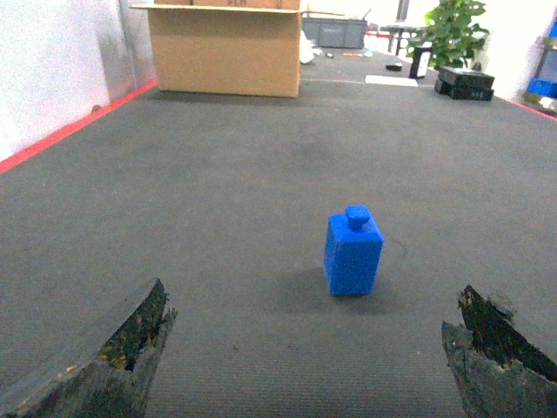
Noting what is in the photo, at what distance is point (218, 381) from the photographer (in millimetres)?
283

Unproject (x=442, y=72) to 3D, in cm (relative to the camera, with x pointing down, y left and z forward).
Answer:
(-54.5, -58.4, 130.7)

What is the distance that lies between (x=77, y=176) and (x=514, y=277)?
0.657 m

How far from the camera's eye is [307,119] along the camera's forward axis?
93.5 cm

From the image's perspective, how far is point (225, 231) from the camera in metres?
0.460

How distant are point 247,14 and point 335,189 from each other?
0.728 m

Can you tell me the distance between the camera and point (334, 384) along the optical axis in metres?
0.286

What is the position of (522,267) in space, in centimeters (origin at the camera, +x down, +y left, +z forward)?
(5.9, -28.1, 41.6)

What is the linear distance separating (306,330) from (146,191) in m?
0.359

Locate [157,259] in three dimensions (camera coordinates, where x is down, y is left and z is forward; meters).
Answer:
(0.048, 0.148, 0.405)

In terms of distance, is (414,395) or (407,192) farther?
(407,192)

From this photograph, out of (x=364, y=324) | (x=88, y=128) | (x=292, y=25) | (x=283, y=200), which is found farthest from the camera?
(x=292, y=25)

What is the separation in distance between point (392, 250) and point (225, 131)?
20.90 inches

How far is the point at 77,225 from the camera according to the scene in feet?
1.508

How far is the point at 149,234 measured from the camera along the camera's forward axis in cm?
44.6

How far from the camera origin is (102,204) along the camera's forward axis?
51.0cm

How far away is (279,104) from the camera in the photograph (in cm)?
106.9

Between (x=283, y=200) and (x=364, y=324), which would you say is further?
(x=283, y=200)

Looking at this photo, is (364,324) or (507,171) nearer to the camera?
(364,324)

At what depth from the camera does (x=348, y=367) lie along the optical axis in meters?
0.297

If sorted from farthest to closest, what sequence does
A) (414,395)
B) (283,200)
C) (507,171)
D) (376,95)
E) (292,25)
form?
(376,95) → (292,25) → (507,171) → (283,200) → (414,395)

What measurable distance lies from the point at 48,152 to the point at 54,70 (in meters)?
0.232

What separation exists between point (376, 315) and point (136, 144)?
0.606 meters
